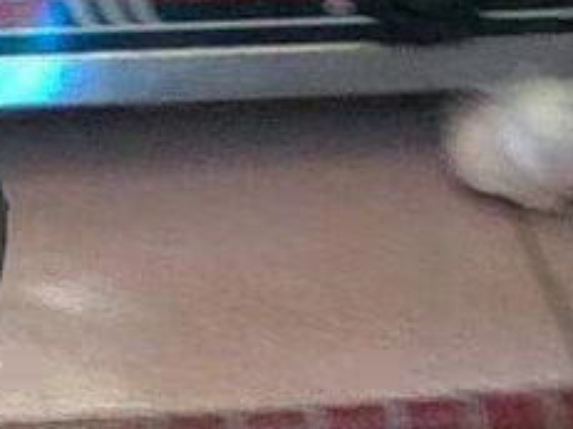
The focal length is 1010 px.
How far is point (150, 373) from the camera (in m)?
0.25
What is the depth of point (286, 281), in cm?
27.6
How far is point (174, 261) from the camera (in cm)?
28.2
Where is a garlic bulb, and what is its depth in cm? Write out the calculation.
Location: (541, 145)
Edge pixels: (533, 78), (560, 206)
Span in the image = sqrt((560 - 533)^2 + (206 - 78)^2) = 131 px
True span: about 3.8 cm
Distance from the camera = focal length * true span / span in the image = 1010 * 3.8 / 131 = 29.3 cm
